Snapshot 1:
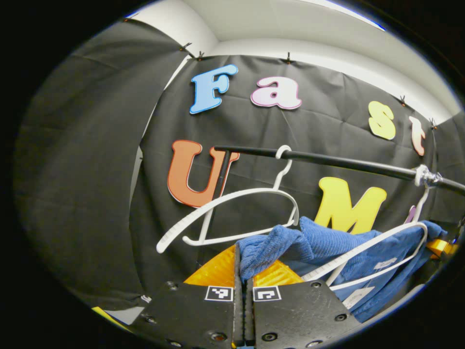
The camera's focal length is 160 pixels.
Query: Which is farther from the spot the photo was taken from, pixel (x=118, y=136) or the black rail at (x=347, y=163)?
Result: Pixel (x=118, y=136), I'd say.
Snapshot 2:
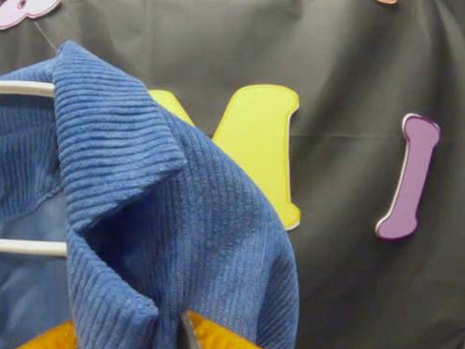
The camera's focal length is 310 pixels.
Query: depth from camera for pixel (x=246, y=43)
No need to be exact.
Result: Estimated at 0.57 m.
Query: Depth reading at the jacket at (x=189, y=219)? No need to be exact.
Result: Roughly 0.12 m.
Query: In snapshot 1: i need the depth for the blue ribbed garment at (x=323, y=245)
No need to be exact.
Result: It's roughly 0.10 m from the lens.
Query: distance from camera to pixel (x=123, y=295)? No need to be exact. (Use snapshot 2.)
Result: The depth is 0.09 m.
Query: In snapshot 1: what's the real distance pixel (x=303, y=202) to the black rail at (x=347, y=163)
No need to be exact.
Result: About 0.38 m, straight-line.
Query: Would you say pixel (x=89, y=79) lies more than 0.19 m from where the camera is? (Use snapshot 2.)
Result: Nope.
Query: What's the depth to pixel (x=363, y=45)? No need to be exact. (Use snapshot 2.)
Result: Pixel (x=363, y=45) sits about 0.58 m away.
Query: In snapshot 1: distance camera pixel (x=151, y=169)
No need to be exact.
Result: Roughly 0.63 m.
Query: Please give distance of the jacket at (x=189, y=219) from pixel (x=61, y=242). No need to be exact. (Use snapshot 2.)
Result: Looks like 0.07 m.
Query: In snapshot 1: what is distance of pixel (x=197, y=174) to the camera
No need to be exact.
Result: I'd estimate 0.61 m.
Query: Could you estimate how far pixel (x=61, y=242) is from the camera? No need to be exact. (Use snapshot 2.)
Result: Its depth is about 0.13 m.
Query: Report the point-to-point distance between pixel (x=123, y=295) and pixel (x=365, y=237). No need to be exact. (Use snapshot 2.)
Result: About 0.58 m, straight-line.
